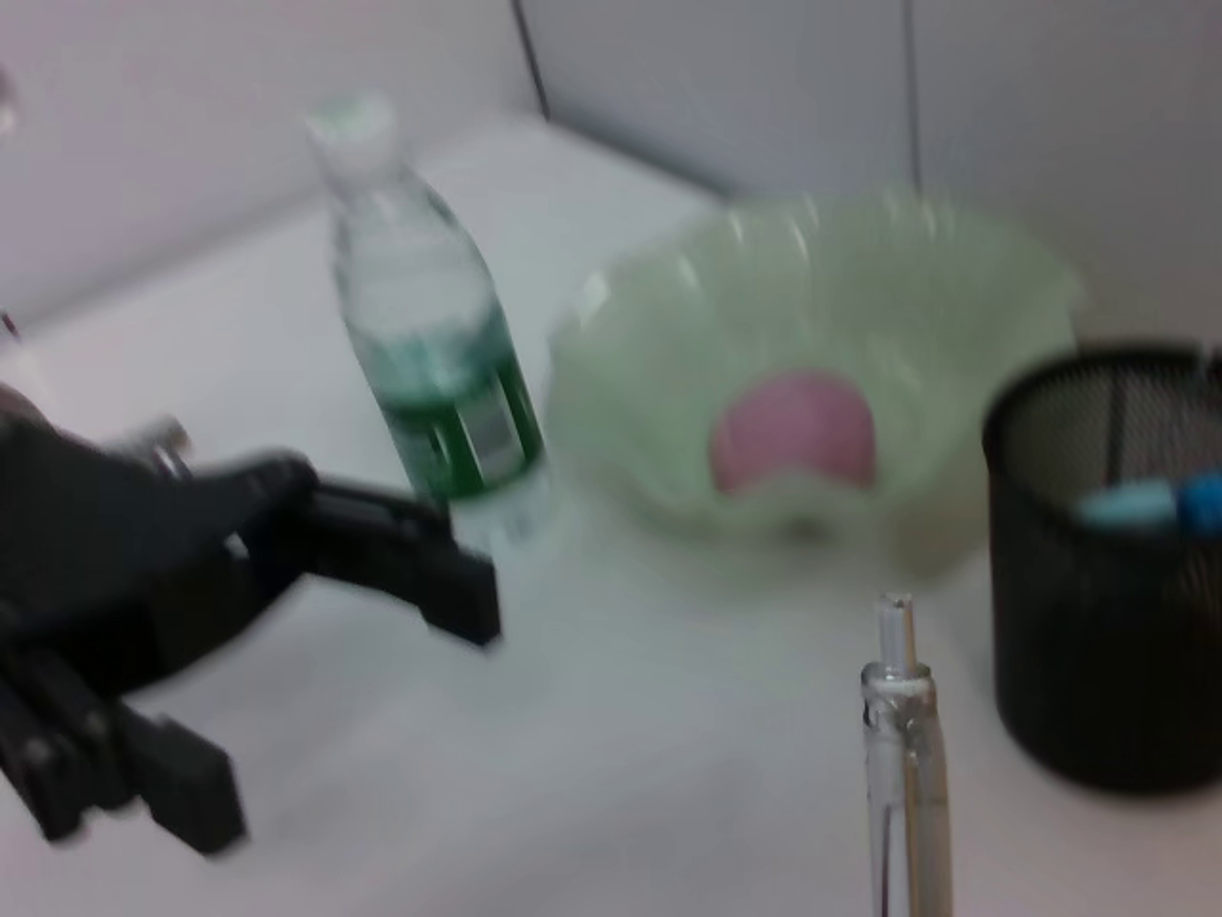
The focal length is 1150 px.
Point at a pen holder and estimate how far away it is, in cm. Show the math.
Position in the image: (1117, 633)
Edge pixels: (1102, 342), (1102, 789)
Size in pixels = 789 − 342 = 447 px
Physical size ≈ 13.0 cm
Depth = focal length × physical size / size in pixels = 1150 × 13.0 / 447 = 33.4 cm
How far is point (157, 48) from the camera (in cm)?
72.3
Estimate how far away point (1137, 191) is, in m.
0.445
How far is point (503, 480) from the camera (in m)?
0.469
